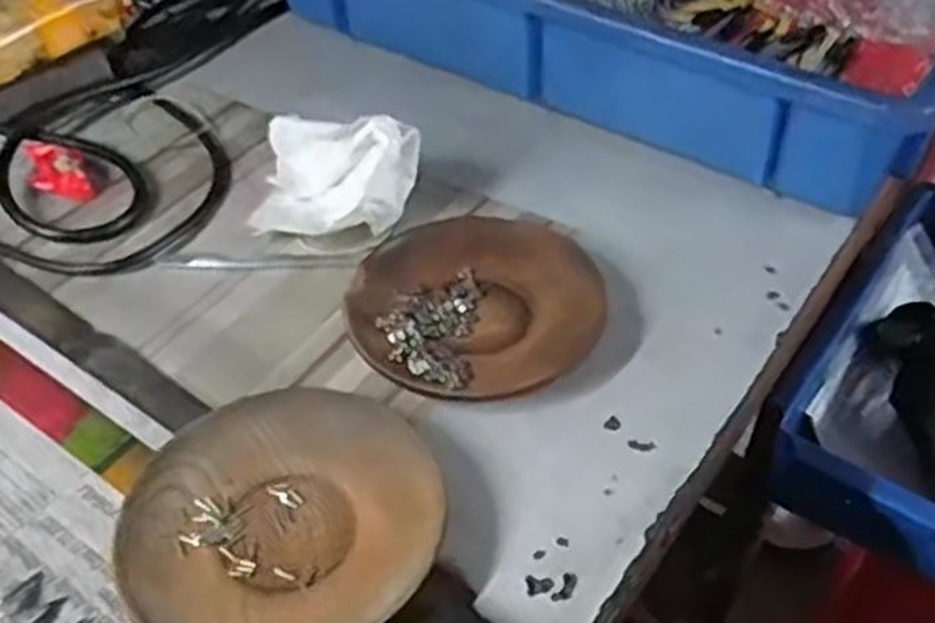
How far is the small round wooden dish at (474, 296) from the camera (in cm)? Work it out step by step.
Endpoints: (342, 308), (608, 308)
Actual size ≈ 12.3 cm
Apparent size = 608 − 342 = 266 px
Focal length ≈ 900 px
Distance = focal length × actual size / apparent size = 900 × 12.3 / 266 = 41.6 cm
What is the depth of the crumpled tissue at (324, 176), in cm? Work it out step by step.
Endpoints: (268, 178), (417, 178)
Actual size ≈ 7.6 cm
Apparent size = 417 − 268 = 149 px
Distance = focal length × actual size / apparent size = 900 × 7.6 / 149 = 45.9 cm
